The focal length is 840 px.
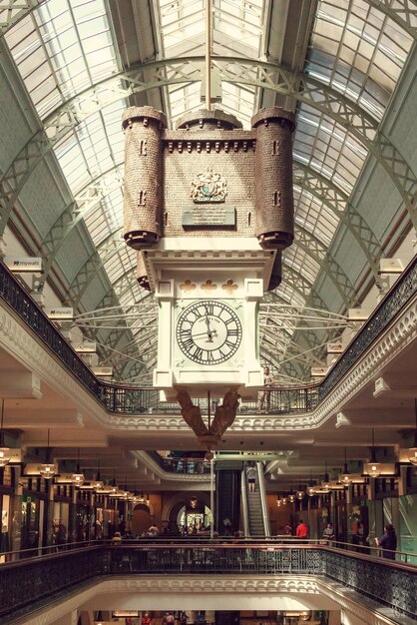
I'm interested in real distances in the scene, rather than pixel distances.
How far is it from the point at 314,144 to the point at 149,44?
8893 mm

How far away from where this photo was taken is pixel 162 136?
8172mm

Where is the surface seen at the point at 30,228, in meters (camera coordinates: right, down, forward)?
(-5.99, -2.84, 28.30)

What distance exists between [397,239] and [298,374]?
30908mm

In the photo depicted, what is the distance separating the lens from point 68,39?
25078 millimetres

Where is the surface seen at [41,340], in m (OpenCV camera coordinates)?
(-3.32, 0.56, 16.69)

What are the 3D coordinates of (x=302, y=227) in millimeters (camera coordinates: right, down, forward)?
(4591, -4153, 40938)

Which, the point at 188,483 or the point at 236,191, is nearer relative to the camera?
the point at 236,191

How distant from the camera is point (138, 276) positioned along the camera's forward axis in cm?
886

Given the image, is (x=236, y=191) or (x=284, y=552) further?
(x=284, y=552)

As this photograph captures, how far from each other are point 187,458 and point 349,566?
3299 cm

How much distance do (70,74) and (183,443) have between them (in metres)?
14.0

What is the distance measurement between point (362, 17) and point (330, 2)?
39.9 inches

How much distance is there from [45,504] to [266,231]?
27.0m

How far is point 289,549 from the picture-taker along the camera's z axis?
90.1 feet

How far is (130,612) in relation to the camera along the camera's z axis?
39.1m

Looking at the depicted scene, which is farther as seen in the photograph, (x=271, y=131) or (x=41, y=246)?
(x=41, y=246)

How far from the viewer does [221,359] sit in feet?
26.3

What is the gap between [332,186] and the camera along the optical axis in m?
29.9

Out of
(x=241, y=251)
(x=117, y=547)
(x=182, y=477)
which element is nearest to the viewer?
(x=241, y=251)

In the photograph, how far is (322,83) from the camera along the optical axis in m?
25.2

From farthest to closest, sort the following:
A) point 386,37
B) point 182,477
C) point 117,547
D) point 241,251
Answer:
1. point 182,477
2. point 117,547
3. point 386,37
4. point 241,251

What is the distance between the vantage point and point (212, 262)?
26.1 ft
